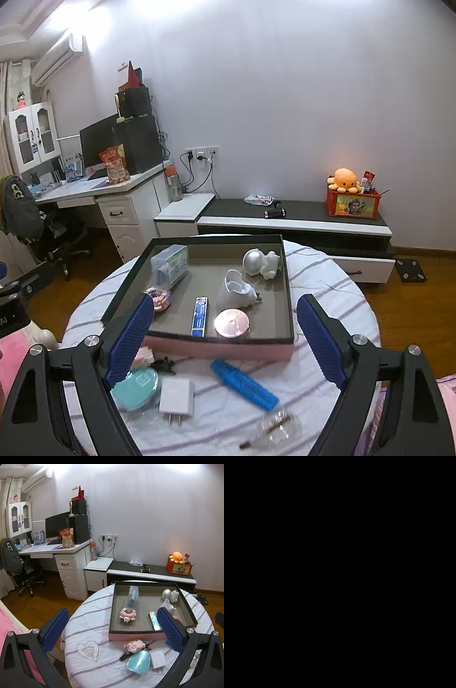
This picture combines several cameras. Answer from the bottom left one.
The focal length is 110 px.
**Question:** Looking at this photo, what's the depth of the tablecloth @ (89,627)?
**Answer:** 30.7 cm.

**Question:** Can you tell me which is farther away, the white desk @ (59,553) or the point at (104,589)?
**Answer:** The white desk @ (59,553).

**Question:** Could you work out the distance between the pink block toy @ (134,646) and the point at (96,494)?
**Answer:** 161.6 cm.

**Question:** Please tell me the depth of the point at (116,558) as seen from the camera.
**Answer:** 156.1 cm.

**Question:** So how far away from us is the pink block toy @ (134,646) in this picture?
**Answer:** 21.8 cm.

**Question:** Depth-wise, which is further back, the teal round case @ (138,662) or the office chair @ (26,574)?
**Answer:** The office chair.

**Question:** Please tell me the depth of the point at (180,569) as seen from the camera.
**Answer:** 117.3 cm.

**Question:** In this image, which is closer: the point at (43,533) or the point at (67,549)?
**Answer:** The point at (67,549).

